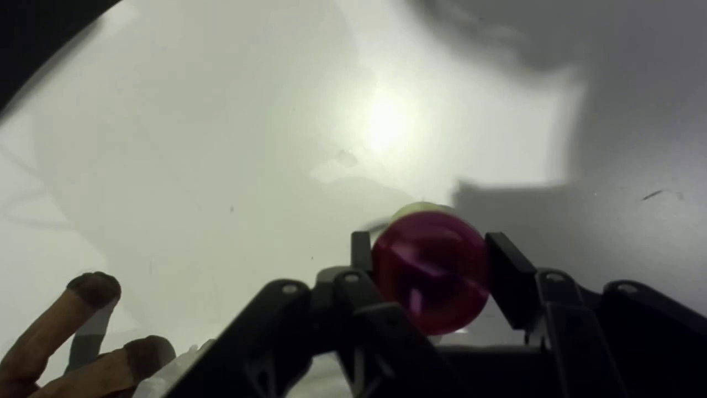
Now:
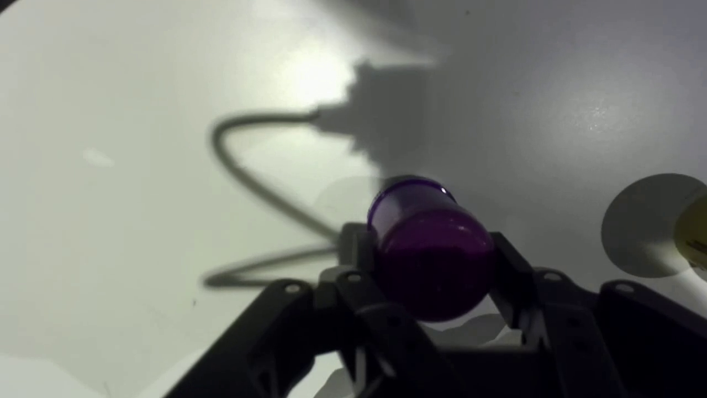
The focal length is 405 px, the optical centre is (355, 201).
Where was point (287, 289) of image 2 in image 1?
on the gripper
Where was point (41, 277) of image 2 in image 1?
[132, 166]
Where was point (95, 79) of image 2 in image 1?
[210, 26]
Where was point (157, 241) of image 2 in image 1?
[220, 153]
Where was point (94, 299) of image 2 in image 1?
[163, 190]
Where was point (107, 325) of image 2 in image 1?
[167, 214]
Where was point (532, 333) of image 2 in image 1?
on the gripper
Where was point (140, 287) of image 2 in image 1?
[198, 187]
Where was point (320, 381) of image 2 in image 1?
hidden
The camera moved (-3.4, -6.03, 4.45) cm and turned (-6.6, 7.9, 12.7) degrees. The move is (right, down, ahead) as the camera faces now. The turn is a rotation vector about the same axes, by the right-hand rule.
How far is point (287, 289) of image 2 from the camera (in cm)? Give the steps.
In image 1: it moves with the camera, so can't triangulate
Depth ≈ 11.5 cm
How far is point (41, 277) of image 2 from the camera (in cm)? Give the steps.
In image 1: (132, 166)
Lens distortion: small
Corrected for the turn = (132, 166) rotated by (6.6, -7.9, -12.7) degrees = (42, 175)
Parallax in y = 175 - 277 = -102 px
Pixels from centre = 175 - 201 = -26 px
Depth = (focal length · move down - pixels from centre · move ahead) / parallax = (405 · (-6.03) - (-26) · 4.45) / (-102) = (-2442.15 - (-115.7)) / (-102) = -2326.45 / (-102) = 22.8 cm
